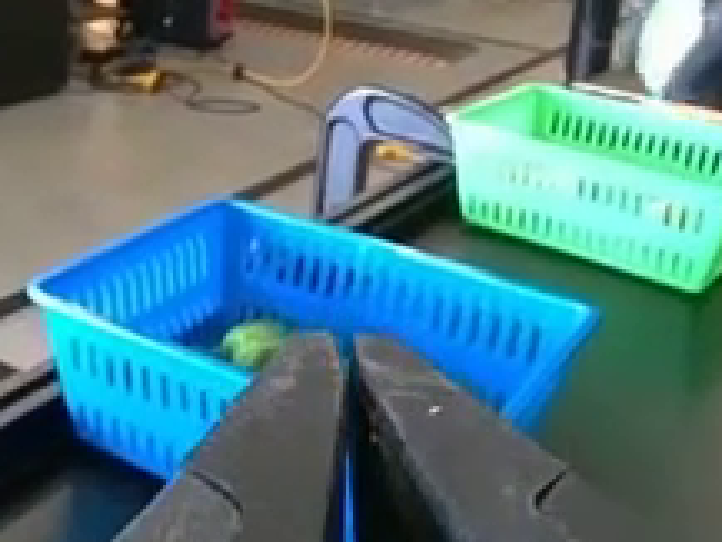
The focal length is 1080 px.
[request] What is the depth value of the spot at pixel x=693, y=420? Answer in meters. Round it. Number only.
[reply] 0.42
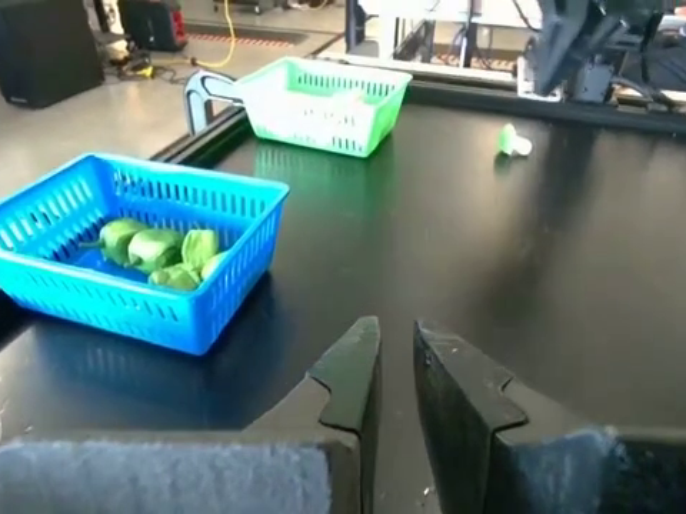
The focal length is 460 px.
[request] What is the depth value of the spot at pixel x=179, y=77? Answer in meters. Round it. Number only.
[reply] 3.50
